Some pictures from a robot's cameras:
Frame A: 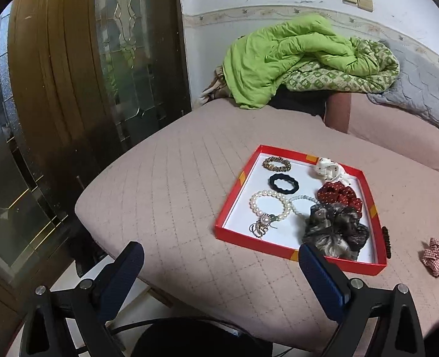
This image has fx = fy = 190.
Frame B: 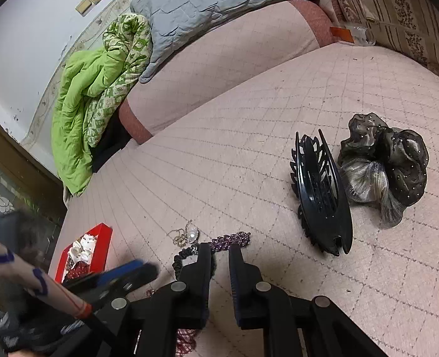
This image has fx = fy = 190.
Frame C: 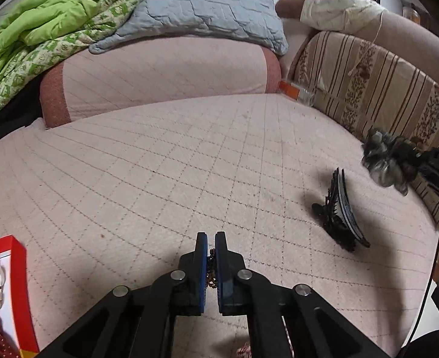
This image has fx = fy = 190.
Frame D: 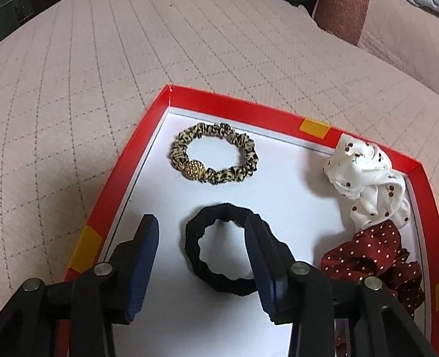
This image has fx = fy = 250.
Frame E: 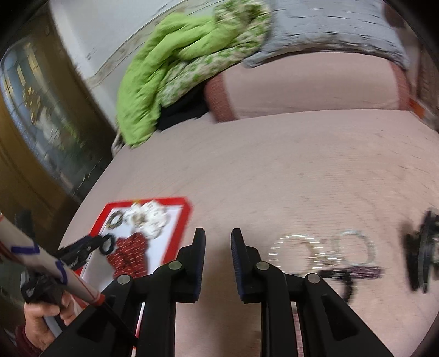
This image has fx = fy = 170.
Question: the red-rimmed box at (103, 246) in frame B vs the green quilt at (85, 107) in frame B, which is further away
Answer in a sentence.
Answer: Of the red-rimmed box at (103, 246) in frame B and the green quilt at (85, 107) in frame B, the one with the larger depth is the green quilt.

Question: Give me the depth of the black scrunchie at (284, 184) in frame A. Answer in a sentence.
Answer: The camera sees the black scrunchie at (284, 184) in frame A at a depth of 35 centimetres.

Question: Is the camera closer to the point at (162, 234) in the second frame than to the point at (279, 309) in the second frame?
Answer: Nope

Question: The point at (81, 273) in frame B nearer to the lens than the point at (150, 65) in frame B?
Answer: Yep

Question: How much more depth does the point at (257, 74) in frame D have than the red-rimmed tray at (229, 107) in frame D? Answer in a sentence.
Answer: Seen from the camera, the point at (257, 74) in frame D lies further off than the red-rimmed tray at (229, 107) in frame D by about 7 centimetres.

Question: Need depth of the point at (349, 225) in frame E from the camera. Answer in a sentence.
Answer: The point at (349, 225) in frame E sits 18 centimetres from the camera.

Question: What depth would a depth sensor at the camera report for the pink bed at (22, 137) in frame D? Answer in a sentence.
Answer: The pink bed at (22, 137) in frame D lies at roughly 17 centimetres from the camera.

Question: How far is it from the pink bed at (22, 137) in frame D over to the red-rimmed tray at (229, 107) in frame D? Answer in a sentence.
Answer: The Euclidean distance from the pink bed at (22, 137) in frame D to the red-rimmed tray at (229, 107) in frame D measures 19 centimetres.

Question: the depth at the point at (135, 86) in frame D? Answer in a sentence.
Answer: The distance between the lens and the point at (135, 86) in frame D is 22 centimetres.

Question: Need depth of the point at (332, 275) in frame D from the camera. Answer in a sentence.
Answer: The distance from the camera to the point at (332, 275) in frame D is 14 centimetres.

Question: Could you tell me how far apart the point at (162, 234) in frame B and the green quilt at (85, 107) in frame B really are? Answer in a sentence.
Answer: From the point at (162, 234) in frame B to the green quilt at (85, 107) in frame B it is 74 centimetres.

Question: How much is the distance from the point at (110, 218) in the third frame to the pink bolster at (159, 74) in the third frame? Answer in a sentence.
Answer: The vector from the point at (110, 218) in the third frame to the pink bolster at (159, 74) in the third frame has a length of 41 centimetres.

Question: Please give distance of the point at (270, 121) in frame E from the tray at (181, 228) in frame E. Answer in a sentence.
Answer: The direct distance between the point at (270, 121) in frame E and the tray at (181, 228) in frame E works out to 37 centimetres.

